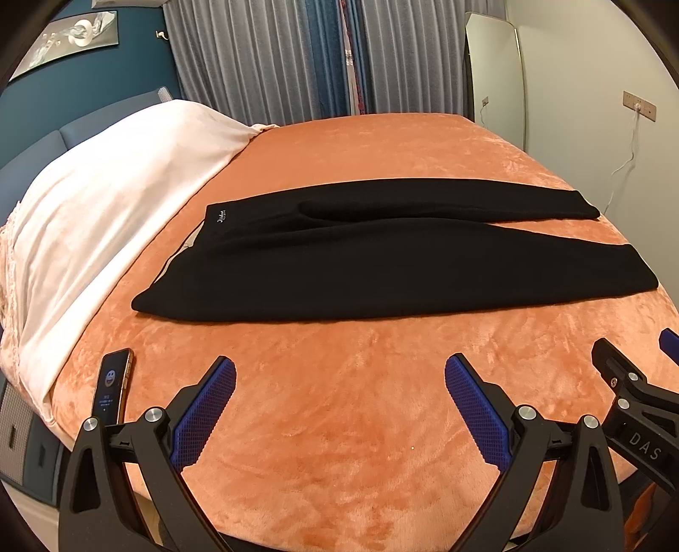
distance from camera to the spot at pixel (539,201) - 0.40 m
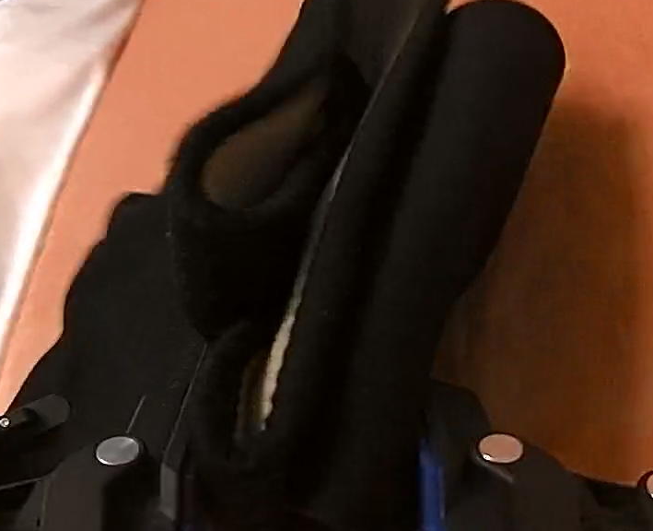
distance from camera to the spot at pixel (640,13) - 0.16 m
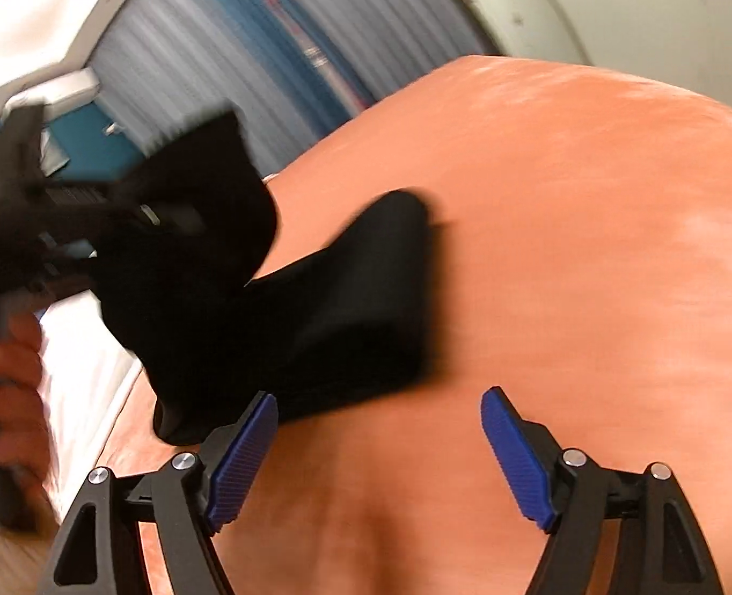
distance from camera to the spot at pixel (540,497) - 0.06 m
